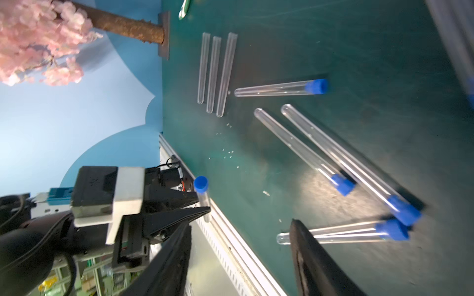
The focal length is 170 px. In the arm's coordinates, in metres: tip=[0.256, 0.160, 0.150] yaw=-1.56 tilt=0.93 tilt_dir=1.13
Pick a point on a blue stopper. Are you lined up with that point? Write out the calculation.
Blue stopper: pixel (407, 214)
Spot straight below the gripper: (334, 180)
Gap right in the image ≈ 0.057 m
Gap up in the image ≈ -0.012 m
Image right, in the arm's axes = (cos(yaw), sin(yaw)) = (cos(-1.56), sin(-1.56)) = (0.011, -1.000)
Image up, in the arm's axes = (-sin(yaw), cos(yaw)) = (1.000, 0.011)
Move = gap right · image right + gap up · image up = 0.057 · (0.011, -1.000) + (-0.012) · (1.000, 0.011) = (-0.011, -0.057) m
Target = tip + move = (0.256, 0.160) + (-0.011, -0.057) = (0.245, 0.103) m
Length of the move = √((-0.011)² + (-0.057)²) = 0.058 m
Lined up (within 0.02 m)? 0.058 ≥ 0.02, so no
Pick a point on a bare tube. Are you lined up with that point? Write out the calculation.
Bare tube: pixel (232, 36)
Spot straight below the gripper: (334, 180)
Gap right in the image ≈ -0.185 m
Gap up in the image ≈ 0.201 m
Image right, in the arm's axes = (cos(yaw), sin(yaw)) = (cos(-1.56), sin(-1.56)) = (0.011, -1.000)
Image up, in the arm's axes = (-sin(yaw), cos(yaw)) = (1.000, 0.011)
Move = gap right · image right + gap up · image up = -0.185 · (0.011, -1.000) + 0.201 · (1.000, 0.011) = (0.199, 0.187) m
Target = tip + move = (0.256, 0.160) + (0.199, 0.187) = (0.455, 0.347) m
Length of the move = √(0.199² + 0.187²) = 0.273 m
Lined up (within 0.02 m)? 0.273 ≥ 0.02, so no
